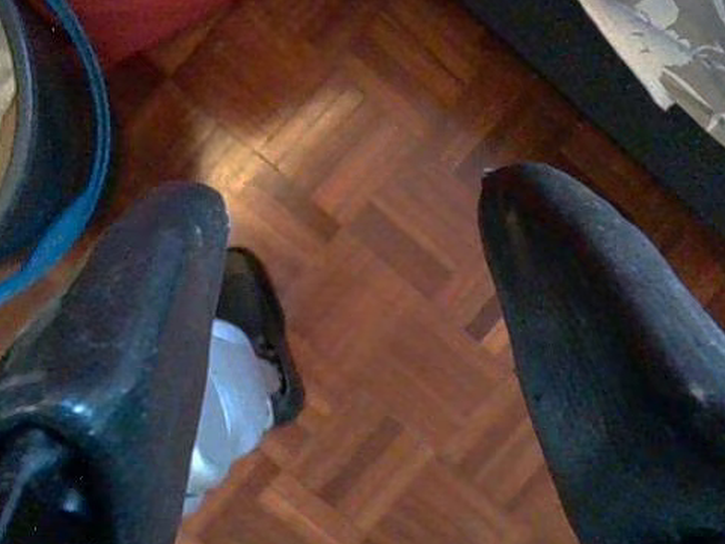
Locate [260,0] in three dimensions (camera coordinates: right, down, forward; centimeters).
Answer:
(-10.8, -28.3, 61.9)

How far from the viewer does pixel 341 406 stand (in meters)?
0.691

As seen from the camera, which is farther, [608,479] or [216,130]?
[216,130]

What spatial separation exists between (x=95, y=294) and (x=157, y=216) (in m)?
0.018

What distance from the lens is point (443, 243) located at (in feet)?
2.207

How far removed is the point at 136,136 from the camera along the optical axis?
63.2 centimetres

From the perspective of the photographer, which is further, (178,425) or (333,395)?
(333,395)

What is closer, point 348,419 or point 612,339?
point 612,339

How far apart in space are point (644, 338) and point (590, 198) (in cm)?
2.6

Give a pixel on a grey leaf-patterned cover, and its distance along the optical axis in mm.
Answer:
(713, 21), 410 mm

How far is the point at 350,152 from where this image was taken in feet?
2.138

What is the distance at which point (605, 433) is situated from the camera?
67 millimetres

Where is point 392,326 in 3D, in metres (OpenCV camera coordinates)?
(0.032, 0.060, 0.682)

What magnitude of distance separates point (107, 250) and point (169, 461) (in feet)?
0.083

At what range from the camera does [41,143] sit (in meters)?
0.377

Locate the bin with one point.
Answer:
(79,97)

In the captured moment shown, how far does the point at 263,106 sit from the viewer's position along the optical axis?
2.092 ft

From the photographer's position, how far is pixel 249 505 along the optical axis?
701mm

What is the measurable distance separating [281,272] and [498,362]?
0.862 feet
